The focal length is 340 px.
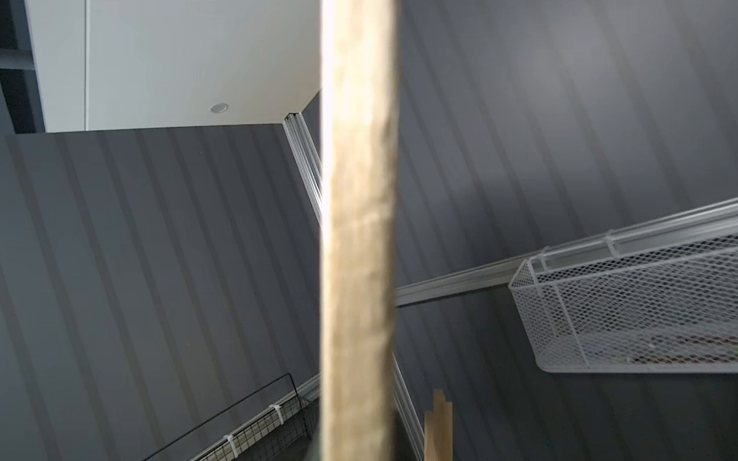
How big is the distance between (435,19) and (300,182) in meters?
0.435

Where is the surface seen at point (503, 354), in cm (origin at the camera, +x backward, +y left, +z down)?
(-59.9, -23.7, 20.4)

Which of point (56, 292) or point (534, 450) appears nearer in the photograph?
point (56, 292)

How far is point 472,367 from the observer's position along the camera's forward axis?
648mm

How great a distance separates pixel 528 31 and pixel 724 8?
0.623ft

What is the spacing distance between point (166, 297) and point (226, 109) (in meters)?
0.354

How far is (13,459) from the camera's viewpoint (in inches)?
16.40

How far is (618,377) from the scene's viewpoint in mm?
483

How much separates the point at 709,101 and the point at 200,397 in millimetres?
781

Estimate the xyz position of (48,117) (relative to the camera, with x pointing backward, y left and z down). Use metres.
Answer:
(-0.503, 0.479, -0.158)

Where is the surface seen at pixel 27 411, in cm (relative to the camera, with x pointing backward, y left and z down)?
(-43.6, 44.7, 22.2)

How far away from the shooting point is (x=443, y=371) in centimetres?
70.0

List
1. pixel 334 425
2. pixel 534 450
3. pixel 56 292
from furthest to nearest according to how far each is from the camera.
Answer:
pixel 534 450 > pixel 56 292 > pixel 334 425

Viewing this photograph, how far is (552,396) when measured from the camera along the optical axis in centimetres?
55.4

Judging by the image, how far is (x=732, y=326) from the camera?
0.319 meters

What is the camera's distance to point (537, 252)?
1.711 ft

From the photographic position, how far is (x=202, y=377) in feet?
1.890

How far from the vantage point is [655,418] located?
46.3 cm

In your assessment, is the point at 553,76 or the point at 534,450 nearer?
the point at 553,76

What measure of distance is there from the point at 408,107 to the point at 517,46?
20.3 cm

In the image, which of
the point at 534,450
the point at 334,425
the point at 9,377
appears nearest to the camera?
the point at 334,425

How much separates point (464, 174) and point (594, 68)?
21.8 centimetres

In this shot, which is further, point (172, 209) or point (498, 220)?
point (172, 209)
